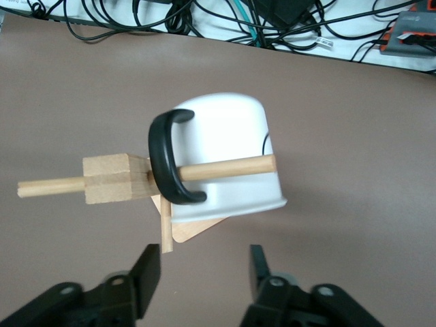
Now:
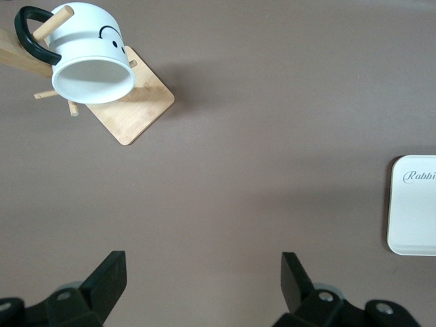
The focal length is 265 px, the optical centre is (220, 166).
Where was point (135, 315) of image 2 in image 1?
out of view
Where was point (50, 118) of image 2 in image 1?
hidden
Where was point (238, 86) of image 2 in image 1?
[335, 201]
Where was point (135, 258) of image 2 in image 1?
out of view
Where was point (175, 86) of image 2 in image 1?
hidden
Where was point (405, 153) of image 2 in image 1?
out of view
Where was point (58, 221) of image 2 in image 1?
hidden
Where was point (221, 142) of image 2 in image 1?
[300, 265]
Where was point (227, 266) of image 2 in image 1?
out of view
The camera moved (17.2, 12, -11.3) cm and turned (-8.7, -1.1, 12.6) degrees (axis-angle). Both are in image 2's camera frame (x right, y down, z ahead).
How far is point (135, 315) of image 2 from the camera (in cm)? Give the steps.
Match in image 1: out of view, so can't triangulate
Estimated depth ≈ 64.1 cm
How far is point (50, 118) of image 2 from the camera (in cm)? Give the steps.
Match in image 1: hidden, so can't triangulate
Estimated depth ≈ 60.2 cm
